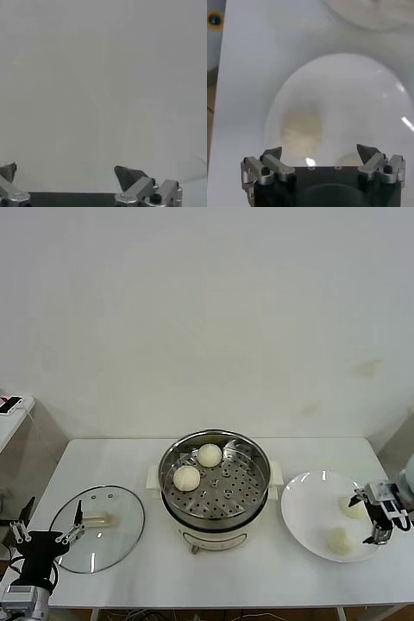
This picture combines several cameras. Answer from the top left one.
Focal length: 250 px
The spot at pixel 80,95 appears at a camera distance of sixty-eight centimetres.
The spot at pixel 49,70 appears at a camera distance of sixty-seven centimetres.
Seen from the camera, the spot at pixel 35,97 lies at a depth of sixty-eight centimetres.
